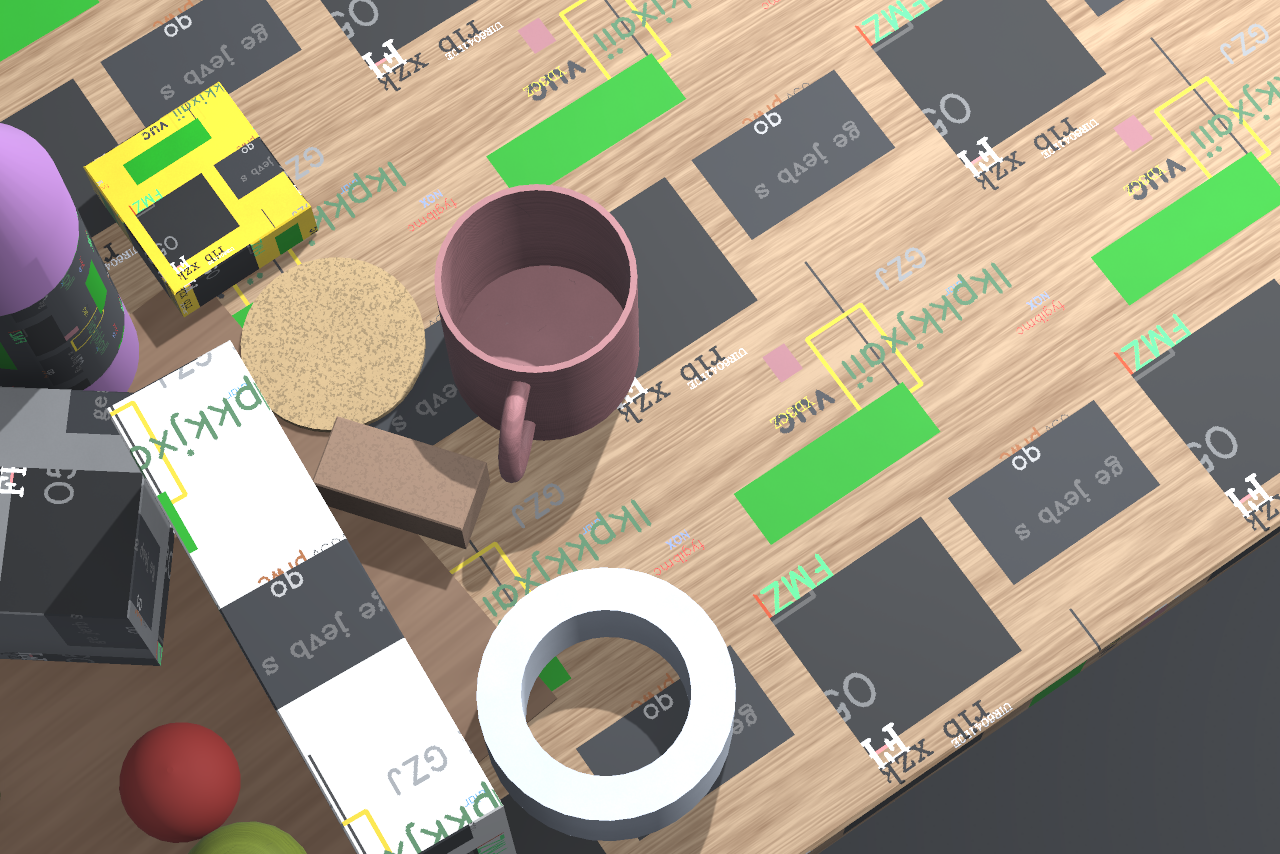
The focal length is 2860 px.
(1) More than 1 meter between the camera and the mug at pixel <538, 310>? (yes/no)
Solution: Yes
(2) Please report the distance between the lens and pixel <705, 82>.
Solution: Approx. 1.43 meters
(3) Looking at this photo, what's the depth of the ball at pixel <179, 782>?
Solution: Approx. 1.26 meters
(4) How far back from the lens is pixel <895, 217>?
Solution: Approx. 1.40 meters
